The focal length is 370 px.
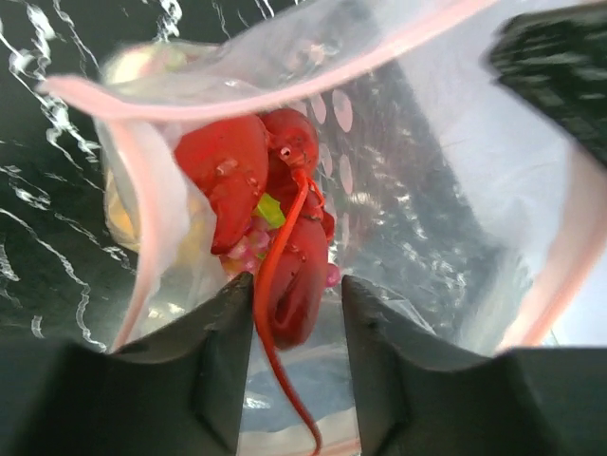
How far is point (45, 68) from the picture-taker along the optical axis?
0.277m

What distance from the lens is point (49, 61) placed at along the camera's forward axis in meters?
0.279

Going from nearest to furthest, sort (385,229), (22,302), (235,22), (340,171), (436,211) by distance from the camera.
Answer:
(22,302) < (235,22) < (340,171) < (385,229) < (436,211)

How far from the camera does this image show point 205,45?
1.143 ft

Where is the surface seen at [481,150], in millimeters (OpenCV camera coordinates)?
(261, -120, 544)

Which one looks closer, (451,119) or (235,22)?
(235,22)

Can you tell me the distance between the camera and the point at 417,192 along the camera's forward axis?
50.4cm

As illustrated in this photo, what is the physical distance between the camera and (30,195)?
0.878ft

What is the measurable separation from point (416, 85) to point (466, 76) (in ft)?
0.216

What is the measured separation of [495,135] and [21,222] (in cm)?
56.3

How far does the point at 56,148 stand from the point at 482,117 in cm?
51.2

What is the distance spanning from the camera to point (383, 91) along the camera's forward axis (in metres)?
0.476

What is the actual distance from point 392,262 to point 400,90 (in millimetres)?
230

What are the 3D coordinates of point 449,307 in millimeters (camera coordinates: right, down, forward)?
(206, 108, 527)

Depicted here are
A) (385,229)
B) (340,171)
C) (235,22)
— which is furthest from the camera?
(385,229)

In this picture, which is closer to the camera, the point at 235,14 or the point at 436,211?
the point at 235,14

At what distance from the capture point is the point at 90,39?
0.295m

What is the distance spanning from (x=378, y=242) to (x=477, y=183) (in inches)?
8.43

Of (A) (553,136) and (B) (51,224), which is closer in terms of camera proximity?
(B) (51,224)

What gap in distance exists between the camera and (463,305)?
0.543 metres

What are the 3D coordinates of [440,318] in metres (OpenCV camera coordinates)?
(0.190, 0.122, 0.516)

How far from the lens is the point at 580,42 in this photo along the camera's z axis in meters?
0.079

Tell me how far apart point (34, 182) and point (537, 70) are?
1.028 feet
